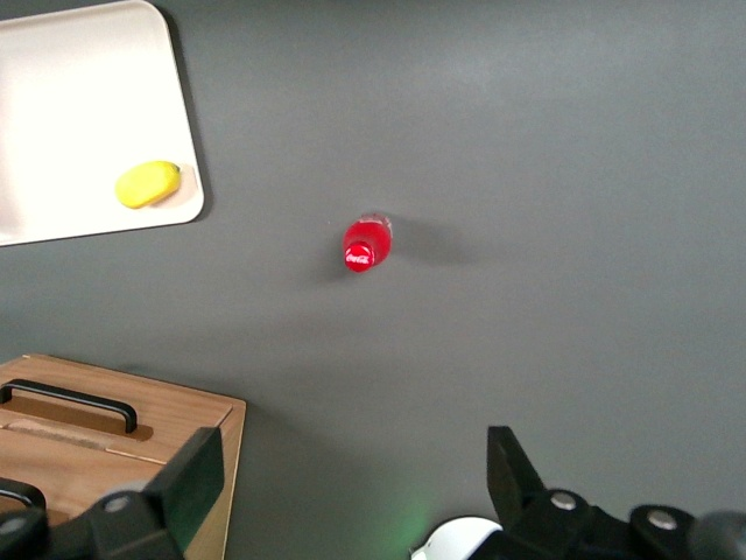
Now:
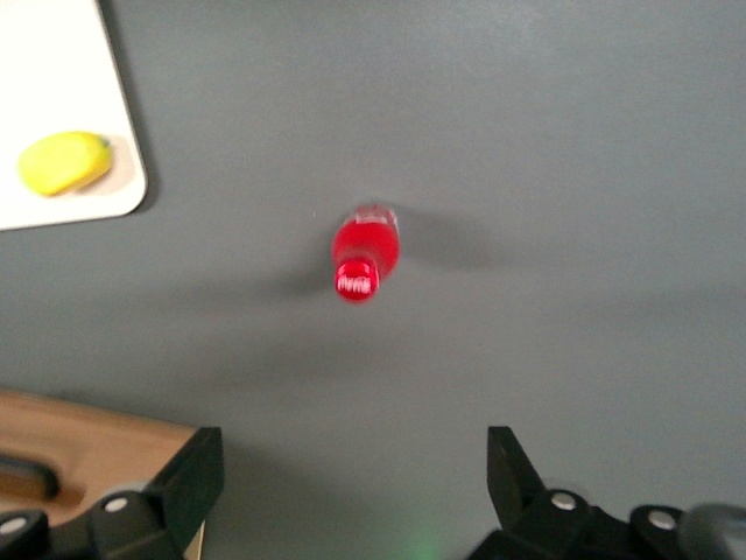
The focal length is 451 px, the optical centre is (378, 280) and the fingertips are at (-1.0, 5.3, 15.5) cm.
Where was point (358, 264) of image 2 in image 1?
[360, 247]
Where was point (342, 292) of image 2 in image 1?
[348, 264]
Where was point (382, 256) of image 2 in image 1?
[378, 243]
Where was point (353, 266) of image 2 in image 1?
[357, 248]
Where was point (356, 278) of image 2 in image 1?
[358, 256]
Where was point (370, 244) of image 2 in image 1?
[369, 234]
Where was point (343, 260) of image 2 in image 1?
[349, 245]
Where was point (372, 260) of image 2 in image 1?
[370, 245]
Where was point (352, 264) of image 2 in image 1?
[356, 246]
